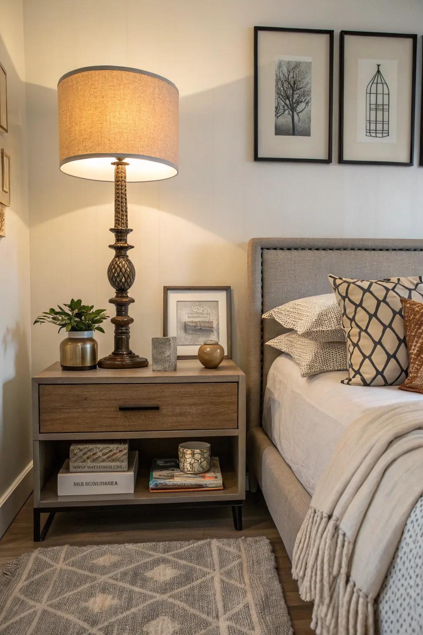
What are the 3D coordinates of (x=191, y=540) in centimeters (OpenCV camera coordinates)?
(-7, 80, 170)

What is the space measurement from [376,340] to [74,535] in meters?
1.30

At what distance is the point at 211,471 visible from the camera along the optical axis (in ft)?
6.21

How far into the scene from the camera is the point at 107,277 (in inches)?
86.5

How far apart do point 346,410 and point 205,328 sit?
1049 millimetres

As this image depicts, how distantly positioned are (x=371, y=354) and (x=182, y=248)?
1.07 metres

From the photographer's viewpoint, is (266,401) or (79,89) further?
(266,401)

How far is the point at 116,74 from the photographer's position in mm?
1664

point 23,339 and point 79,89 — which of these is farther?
point 23,339

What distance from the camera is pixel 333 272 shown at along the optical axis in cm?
217

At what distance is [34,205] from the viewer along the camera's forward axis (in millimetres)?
2170

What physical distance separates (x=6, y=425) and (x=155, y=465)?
62cm

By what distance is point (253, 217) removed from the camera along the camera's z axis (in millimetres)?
2277

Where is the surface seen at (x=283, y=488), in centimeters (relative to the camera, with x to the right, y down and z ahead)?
(23, 55, 152)

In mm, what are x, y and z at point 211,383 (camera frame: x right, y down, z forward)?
(1, 246, 1786)

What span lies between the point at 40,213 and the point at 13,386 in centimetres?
79

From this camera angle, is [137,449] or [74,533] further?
[137,449]

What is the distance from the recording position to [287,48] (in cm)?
224

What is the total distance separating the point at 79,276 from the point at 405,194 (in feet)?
5.38

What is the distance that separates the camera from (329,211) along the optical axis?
91.4 inches

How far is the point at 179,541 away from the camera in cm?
169
